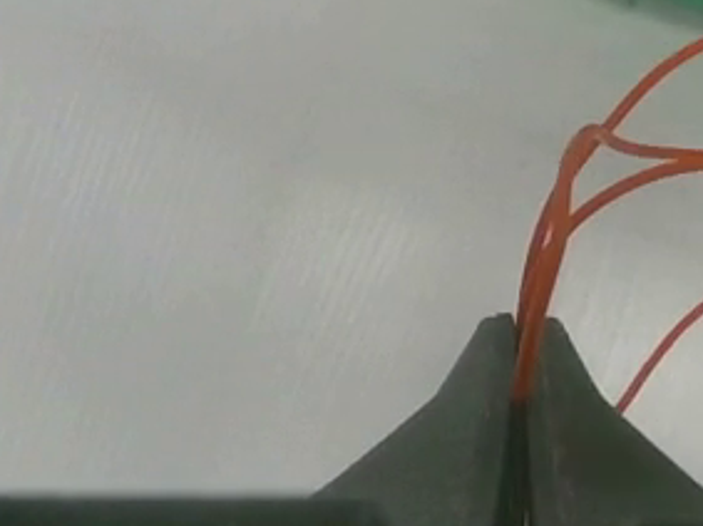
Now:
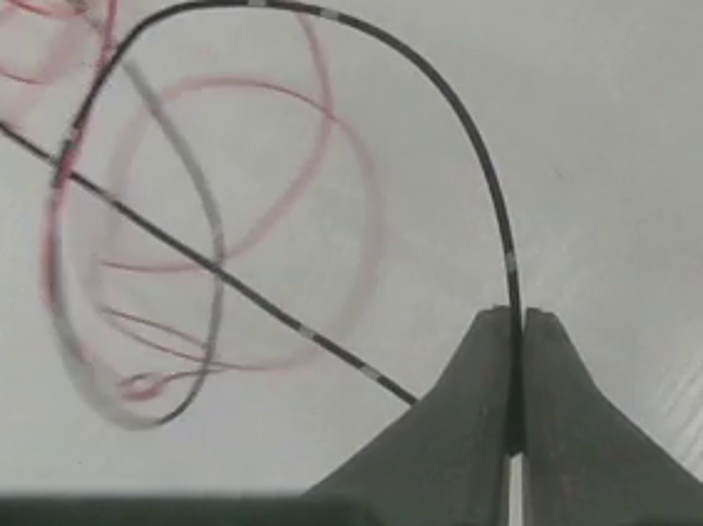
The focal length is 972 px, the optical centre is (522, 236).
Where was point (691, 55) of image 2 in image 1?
[354, 34]
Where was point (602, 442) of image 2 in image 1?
on the gripper
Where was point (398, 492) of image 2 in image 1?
on the gripper
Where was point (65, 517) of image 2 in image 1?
on the gripper
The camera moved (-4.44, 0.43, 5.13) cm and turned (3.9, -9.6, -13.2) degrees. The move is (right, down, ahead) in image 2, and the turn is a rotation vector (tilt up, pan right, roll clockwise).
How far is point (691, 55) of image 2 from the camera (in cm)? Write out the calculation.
Same point in image 1: (354, 34)
Lens distortion: small
Corrected for the turn = (354, 34) rotated by (-3.9, 9.6, 13.2) degrees = (560, 90)
Shift in x = 560 - 691 = -131 px
Pixels from centre = 560 - 522 = 38 px
Depth = (focal length · move right - pixels from centre · move ahead) / shift = (972 · (-4.44) - 38 · 5.13) / (-131) = (-4315.68 - 194.94) / (-131) = -4510.62 / (-131) = 34.4 cm
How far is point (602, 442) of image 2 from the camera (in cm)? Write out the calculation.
Same point in image 1: it moves with the camera, so can't triangulate
Depth by eye ≈ 9.4 cm
